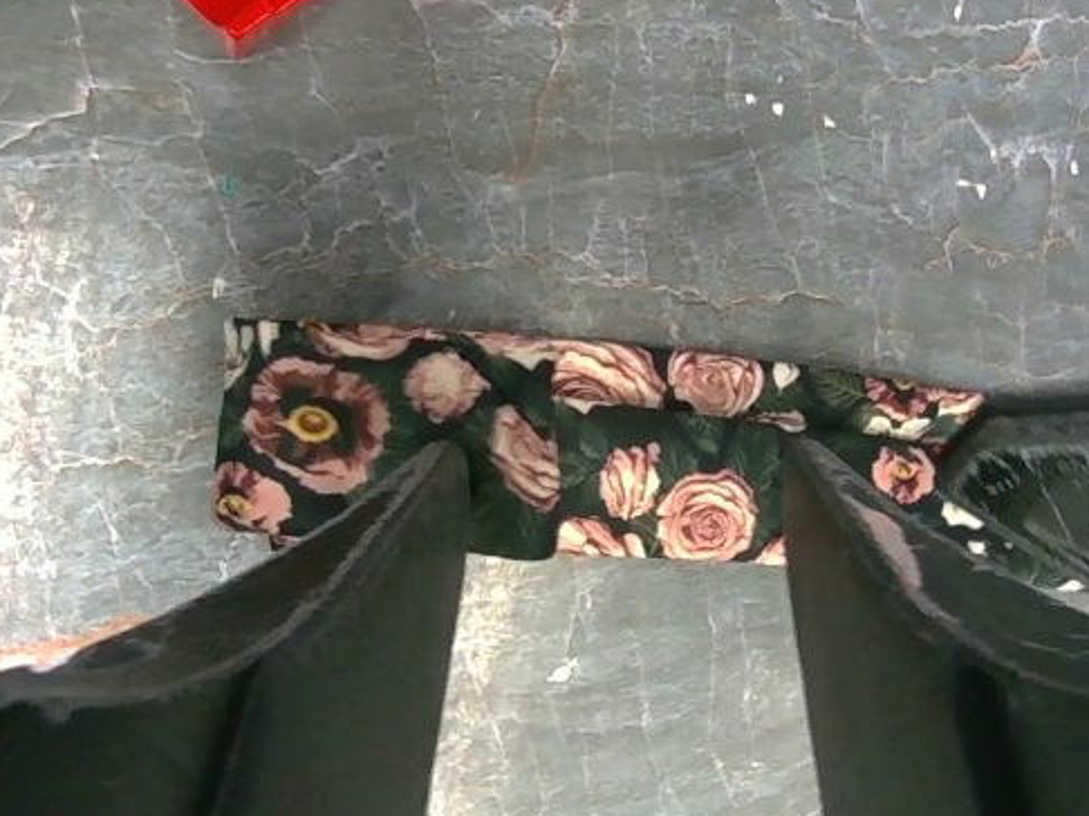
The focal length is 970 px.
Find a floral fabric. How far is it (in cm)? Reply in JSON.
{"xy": [621, 438], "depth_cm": 19.6}
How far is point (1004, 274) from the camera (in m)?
0.245
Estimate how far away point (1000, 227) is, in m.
0.242
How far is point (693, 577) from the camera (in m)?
0.219
